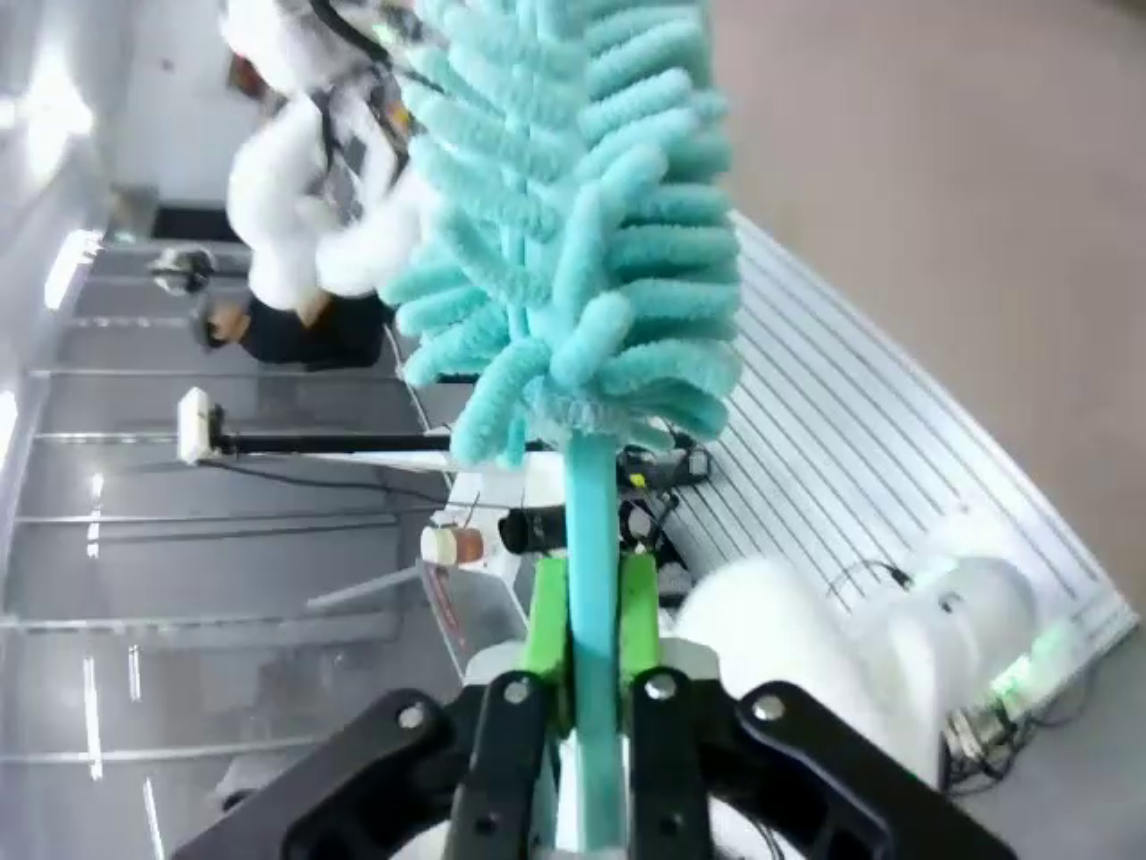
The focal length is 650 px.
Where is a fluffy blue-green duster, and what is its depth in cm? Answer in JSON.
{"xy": [575, 278], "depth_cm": 10.8}
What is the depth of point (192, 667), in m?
2.699
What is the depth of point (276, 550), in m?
3.355
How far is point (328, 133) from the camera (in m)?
0.847
